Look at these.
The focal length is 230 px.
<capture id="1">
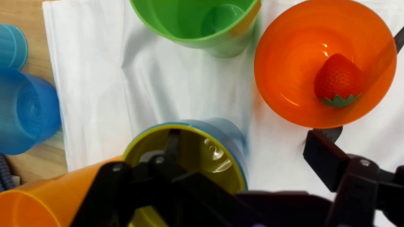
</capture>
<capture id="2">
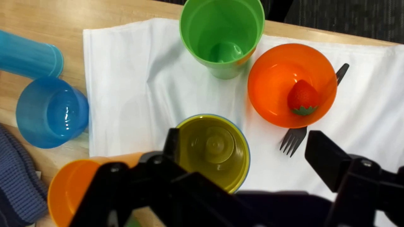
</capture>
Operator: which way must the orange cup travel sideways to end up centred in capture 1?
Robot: right
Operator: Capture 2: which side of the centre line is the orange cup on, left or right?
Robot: left
